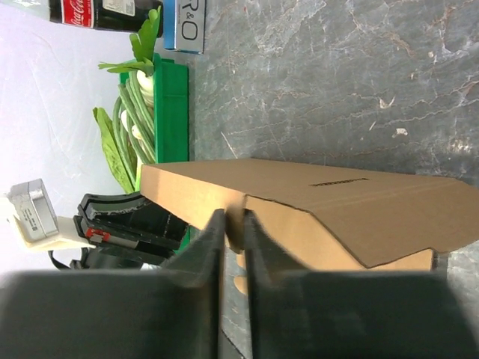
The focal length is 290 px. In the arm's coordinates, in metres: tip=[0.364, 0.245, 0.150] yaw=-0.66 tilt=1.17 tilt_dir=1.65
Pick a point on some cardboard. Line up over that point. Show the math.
Cardboard: pixel (338, 218)
Going straight down, the gripper lands at: (233, 215)
Gap right in the picture ≈ 0.051 m
Gap up in the picture ≈ 0.007 m
Picture right, in the arm's axes = (cos(yaw), sin(yaw)) = (cos(-0.66), sin(-0.66)) = (0.790, -0.613)
Picture up, in the arm's axes = (-sin(yaw), cos(yaw)) = (0.613, 0.790)
Move = gap right × picture right + gap up × picture up = 0.051 × (0.790, -0.613) + 0.007 × (0.613, 0.790) = (0.045, -0.026) m
Goal = tip + move = (0.364, 0.245) + (0.045, -0.026) = (0.409, 0.219) m
Length of the move = √(0.045² + (-0.026)²) = 0.052 m
Already lined up (within 0.02 m)? 0.052 ≥ 0.02, so no
